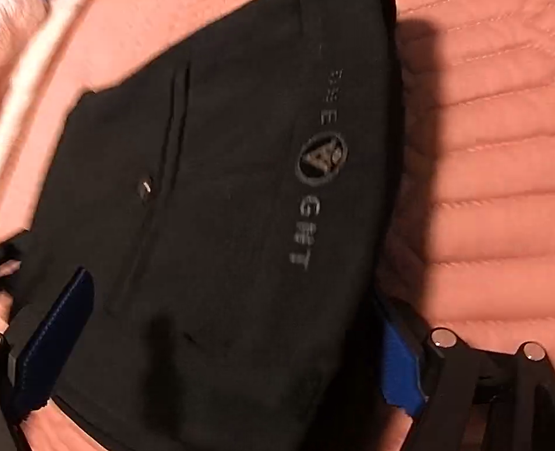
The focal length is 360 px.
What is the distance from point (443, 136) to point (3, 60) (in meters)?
1.224

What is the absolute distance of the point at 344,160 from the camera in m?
0.099

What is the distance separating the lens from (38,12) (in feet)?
2.848

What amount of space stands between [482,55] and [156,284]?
15.3 centimetres

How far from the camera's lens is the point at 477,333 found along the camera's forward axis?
8.2 centimetres

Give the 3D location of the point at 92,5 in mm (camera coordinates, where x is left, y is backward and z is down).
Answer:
(418, -626, -511)

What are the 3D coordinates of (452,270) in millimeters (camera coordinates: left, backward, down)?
(-50, -92, 14)

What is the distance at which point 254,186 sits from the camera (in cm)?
13.2

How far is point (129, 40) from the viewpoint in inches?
12.04

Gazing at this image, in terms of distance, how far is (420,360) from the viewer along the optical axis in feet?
0.249

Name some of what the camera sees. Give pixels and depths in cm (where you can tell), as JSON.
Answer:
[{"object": "pants", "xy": [227, 168], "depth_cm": 14.4}, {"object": "bedspread", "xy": [534, 80]}]

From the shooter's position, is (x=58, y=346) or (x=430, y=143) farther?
(x=430, y=143)

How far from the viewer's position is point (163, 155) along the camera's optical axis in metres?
0.168

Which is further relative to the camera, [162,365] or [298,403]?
[162,365]

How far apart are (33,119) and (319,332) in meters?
0.696

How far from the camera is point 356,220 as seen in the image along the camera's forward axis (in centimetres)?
9.3

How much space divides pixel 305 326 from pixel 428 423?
4.6cm

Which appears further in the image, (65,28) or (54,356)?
(65,28)
